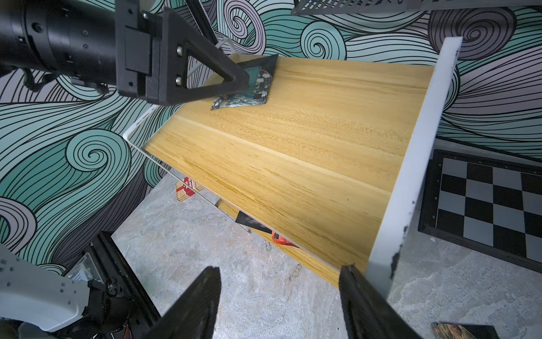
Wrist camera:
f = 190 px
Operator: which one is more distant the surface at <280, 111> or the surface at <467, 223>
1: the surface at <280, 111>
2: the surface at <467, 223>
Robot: 2
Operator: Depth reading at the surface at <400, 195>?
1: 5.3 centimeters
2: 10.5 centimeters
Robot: 2
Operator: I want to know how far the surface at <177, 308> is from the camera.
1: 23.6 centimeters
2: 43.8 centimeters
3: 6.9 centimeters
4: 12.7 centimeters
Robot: 3
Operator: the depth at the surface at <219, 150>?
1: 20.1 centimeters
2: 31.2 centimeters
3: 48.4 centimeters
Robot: 1
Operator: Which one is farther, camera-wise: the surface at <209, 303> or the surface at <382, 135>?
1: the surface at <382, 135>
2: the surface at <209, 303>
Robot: 1
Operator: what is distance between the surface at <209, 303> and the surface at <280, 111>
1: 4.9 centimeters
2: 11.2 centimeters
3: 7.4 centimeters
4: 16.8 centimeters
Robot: 4
